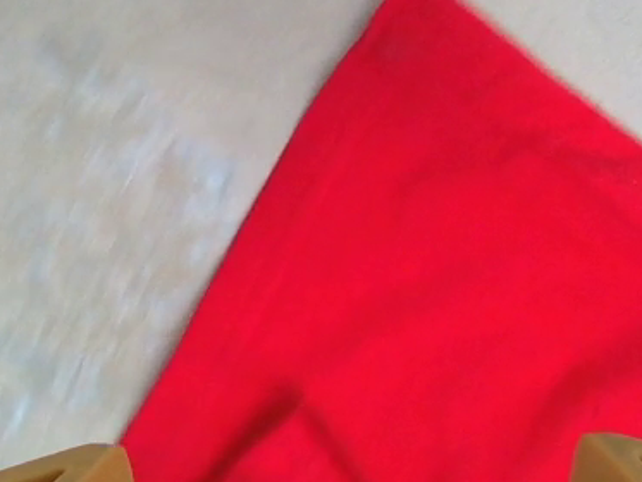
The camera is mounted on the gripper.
Camera-to-spot at [131, 228] range? Use millimeters. 212
Camera-to-red cloth at pixel [520, 331] range? Use millimeters. 245
Camera-to-spot at [341, 448] range? Use millimeters. 222
Camera-to-spot at [548, 200] range? Use millimeters. 251
